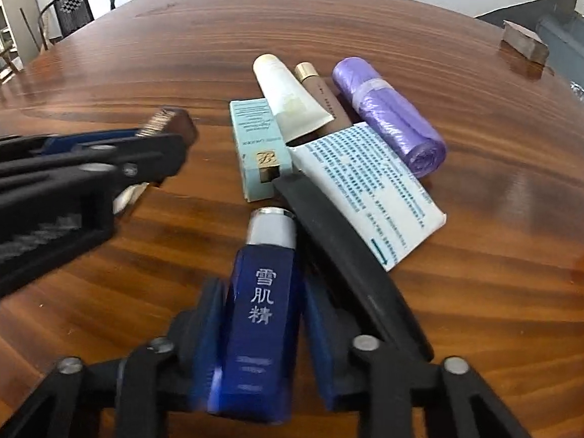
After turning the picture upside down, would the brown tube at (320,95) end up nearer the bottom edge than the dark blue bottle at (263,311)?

yes

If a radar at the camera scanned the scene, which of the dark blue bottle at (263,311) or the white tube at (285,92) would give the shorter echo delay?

the dark blue bottle

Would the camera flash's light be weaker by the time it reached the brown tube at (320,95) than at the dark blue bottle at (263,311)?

yes

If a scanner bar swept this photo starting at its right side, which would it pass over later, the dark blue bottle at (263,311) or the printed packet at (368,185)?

the dark blue bottle

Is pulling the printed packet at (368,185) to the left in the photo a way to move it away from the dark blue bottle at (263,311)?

no

